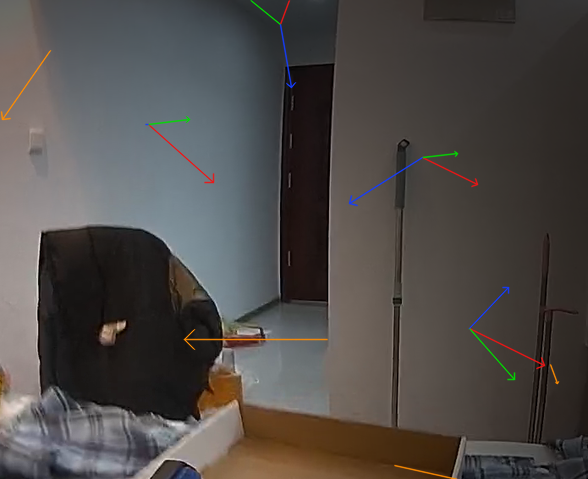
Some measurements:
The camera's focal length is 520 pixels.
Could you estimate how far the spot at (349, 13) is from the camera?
around 6.0 feet
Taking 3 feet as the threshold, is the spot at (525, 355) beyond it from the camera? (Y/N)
Y
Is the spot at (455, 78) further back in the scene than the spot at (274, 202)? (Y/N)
N
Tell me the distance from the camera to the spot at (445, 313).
around 5.7 feet
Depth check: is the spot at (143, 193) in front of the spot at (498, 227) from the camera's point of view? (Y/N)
N
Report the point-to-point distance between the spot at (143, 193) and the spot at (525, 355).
around 7.2 feet
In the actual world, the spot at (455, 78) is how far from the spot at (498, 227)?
around 1.8 feet
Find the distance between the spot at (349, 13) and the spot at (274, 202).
around 9.8 feet
